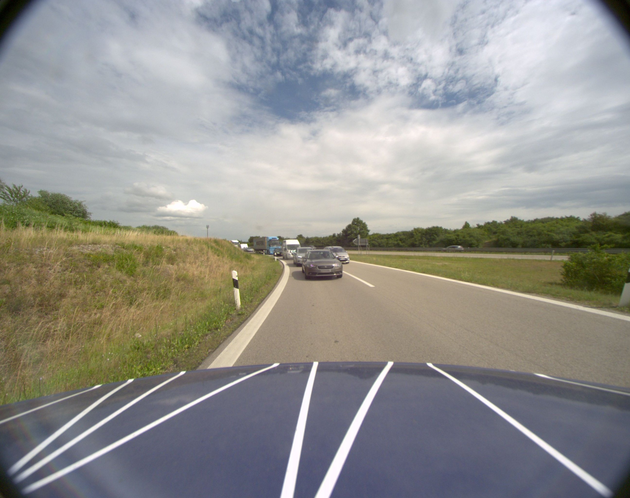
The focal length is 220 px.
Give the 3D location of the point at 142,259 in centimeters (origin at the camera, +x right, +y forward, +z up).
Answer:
(-739, 939, -35)

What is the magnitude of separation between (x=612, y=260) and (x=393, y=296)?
37.4 ft

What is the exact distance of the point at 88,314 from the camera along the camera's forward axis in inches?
219

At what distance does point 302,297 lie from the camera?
24.7 ft

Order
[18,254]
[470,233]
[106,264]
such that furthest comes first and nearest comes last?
[470,233], [106,264], [18,254]

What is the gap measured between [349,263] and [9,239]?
19.2m

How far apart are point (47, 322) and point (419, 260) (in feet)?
92.9

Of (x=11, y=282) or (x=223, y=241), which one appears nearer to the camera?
(x=11, y=282)

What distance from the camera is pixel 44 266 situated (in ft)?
19.9

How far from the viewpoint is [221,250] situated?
23.4m

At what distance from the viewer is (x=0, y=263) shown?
5.32 meters

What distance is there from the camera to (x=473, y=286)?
8586 mm

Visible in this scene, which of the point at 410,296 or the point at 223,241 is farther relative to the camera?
the point at 223,241

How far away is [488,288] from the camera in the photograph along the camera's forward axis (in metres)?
8.10

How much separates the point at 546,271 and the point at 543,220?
5948 centimetres

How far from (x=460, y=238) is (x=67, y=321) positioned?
2556 inches

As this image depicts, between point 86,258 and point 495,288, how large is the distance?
1389 cm

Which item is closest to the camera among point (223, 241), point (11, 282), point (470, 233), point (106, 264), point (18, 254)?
point (11, 282)

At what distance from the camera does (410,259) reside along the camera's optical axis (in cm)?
2971

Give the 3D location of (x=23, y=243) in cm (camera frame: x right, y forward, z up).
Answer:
(-910, 688, 24)

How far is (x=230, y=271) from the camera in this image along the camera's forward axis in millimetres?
16113

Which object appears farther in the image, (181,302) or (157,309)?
(181,302)

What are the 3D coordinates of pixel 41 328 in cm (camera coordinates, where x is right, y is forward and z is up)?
(-574, 463, -160)
